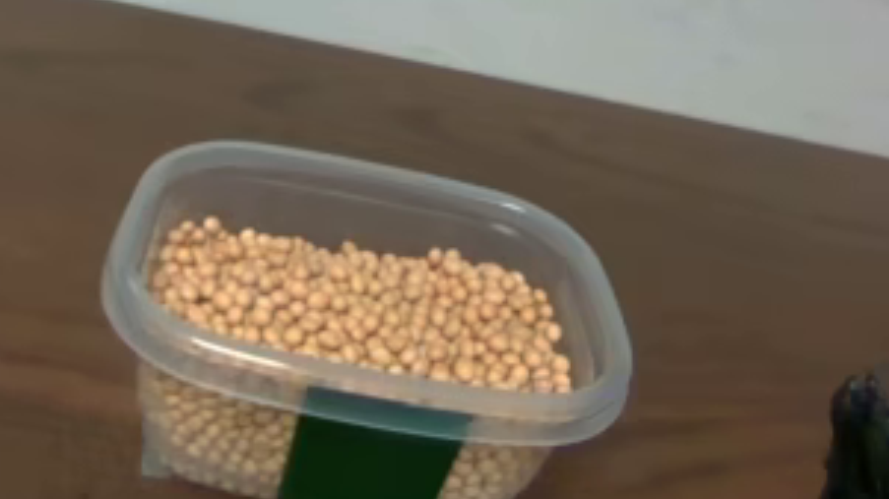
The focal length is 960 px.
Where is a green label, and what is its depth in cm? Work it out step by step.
Pixel: (367, 470)
Endpoints: (293, 440), (441, 482)
Apparent span = √((441 - 293)² + (482 - 440)²) = 154 px
Actual span ≈ 4.4 cm
Depth = focal length × actual span / apparent span = 960 × 4.4 / 154 = 27.4 cm
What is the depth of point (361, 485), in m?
0.281
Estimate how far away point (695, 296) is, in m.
0.455
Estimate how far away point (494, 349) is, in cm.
30.8
